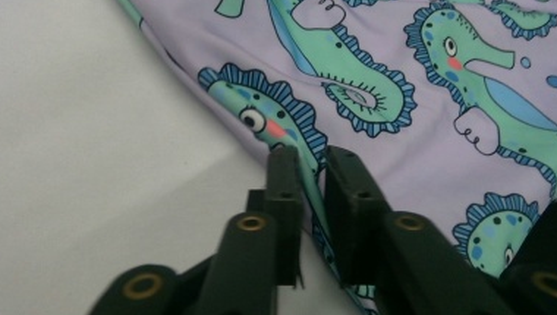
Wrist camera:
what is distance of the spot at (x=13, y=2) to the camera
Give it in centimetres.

11.8

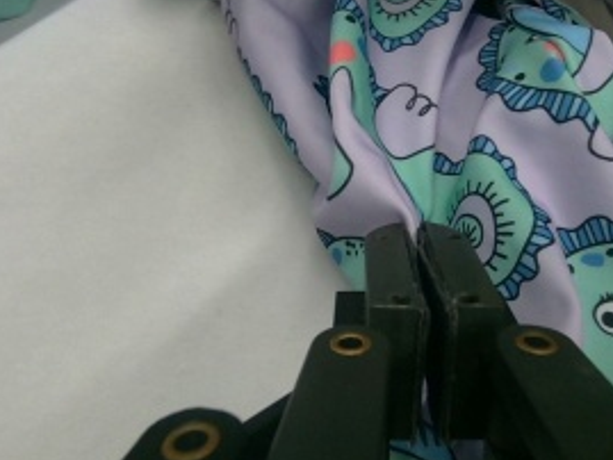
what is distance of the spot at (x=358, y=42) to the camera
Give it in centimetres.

13.5

